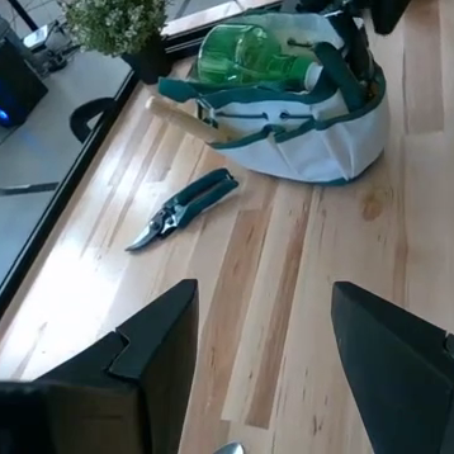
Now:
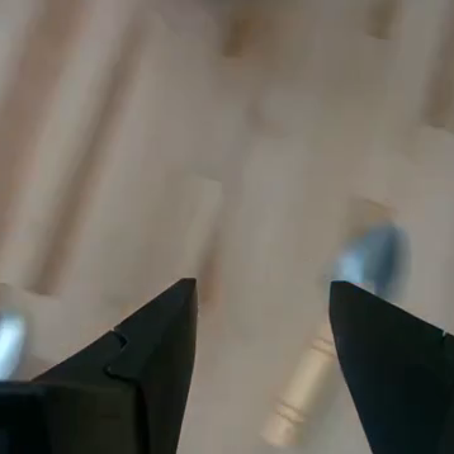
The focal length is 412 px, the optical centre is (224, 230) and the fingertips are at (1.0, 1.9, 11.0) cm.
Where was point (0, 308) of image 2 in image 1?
[230, 441]
